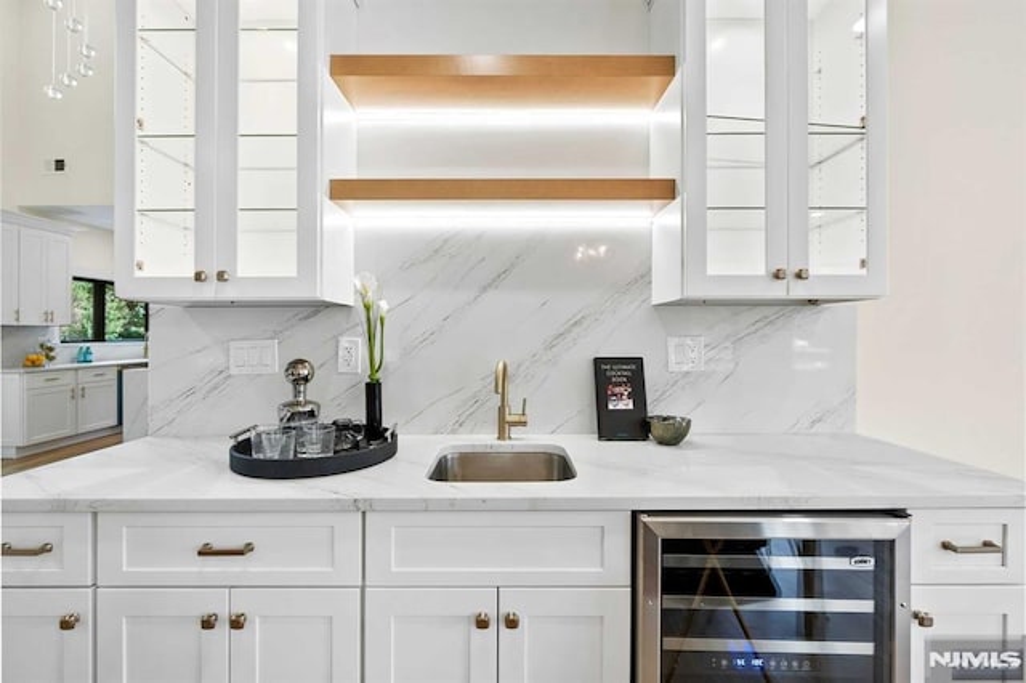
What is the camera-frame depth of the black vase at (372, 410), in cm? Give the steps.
Edge pixels: (373, 380), (374, 440)
Physical size across the view ≈ 20.4 cm
Size in the image = √((374 - 373)² + (440 - 380)²) = 60 px
Focal length ≈ 520 px
Distance from the camera = focal length · physical size / size in the image = 520 · 20.4 / 60 = 176.8 cm
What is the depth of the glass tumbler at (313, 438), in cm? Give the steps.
Edge pixels: (295, 440), (335, 440)
Physical size across the view ≈ 11.9 cm
Size in the image = 335 - 295 = 40 px
Distance from the camera = focal length · physical size / size in the image = 520 · 11.9 / 40 = 154.7 cm
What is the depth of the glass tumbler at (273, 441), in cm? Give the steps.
Edge pixels: (251, 443), (295, 443)
Physical size across the view ≈ 12.8 cm
Size in the image = 295 - 251 = 44 px
Distance from the camera = focal length · physical size / size in the image = 520 · 12.8 / 44 = 151.3 cm
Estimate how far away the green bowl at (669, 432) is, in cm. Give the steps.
Edge pixels: (648, 428), (691, 428)
Physical size across the view ≈ 14.5 cm
Size in the image = 691 - 648 = 43 px
Distance from the camera = focal length · physical size / size in the image = 520 · 14.5 / 43 = 175.3 cm
